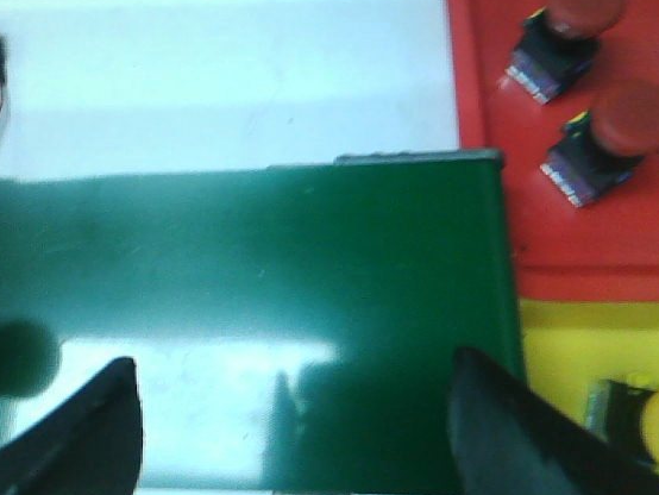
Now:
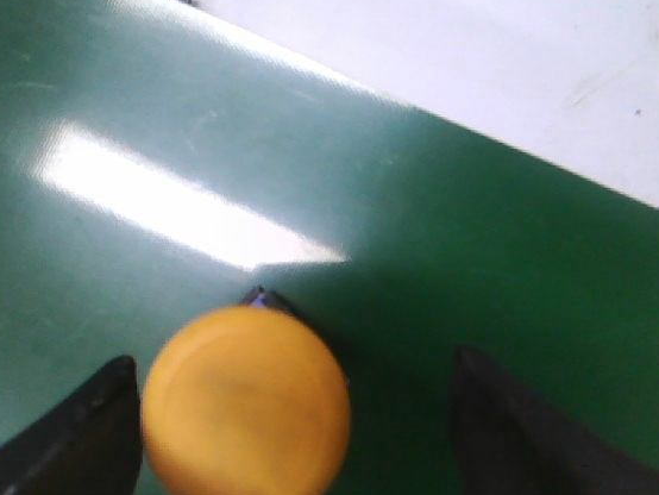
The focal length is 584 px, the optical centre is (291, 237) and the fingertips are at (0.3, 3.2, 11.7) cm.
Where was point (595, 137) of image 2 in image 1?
[270, 145]
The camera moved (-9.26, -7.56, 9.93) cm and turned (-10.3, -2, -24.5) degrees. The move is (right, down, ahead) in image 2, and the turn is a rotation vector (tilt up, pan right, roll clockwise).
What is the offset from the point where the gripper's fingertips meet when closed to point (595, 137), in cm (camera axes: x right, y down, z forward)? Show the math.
Same point in image 1: (270, 145)
Lens distortion: small
With the camera's turn undone = (270, 145) rotated by (10.3, 2, 24.5) degrees = (354, 40)
Parallax in x = 354 − 595 = -241 px
Pixels from centre = 354 − 291 = 63 px
Depth = (focal length × move right − pixels from centre × move ahead) ÷ parallax = (584 × (-9.26) − 63 × 9.93) ÷ (-241) = (-5407.84 − 625.59) ÷ (-241) = -6033.43 ÷ (-241) = 25.0 cm
Right of the camera ≈ 12.8 cm
Down from the camera ≈ -4.2 cm
Offset = (right, down, depth) − fingertips = (12.8, -4.2, 25.0) − (0.3, 3.2, 11.7) = (12.5, -7.4, 13.3) cm
Would the fingertips close on that exact spot? no
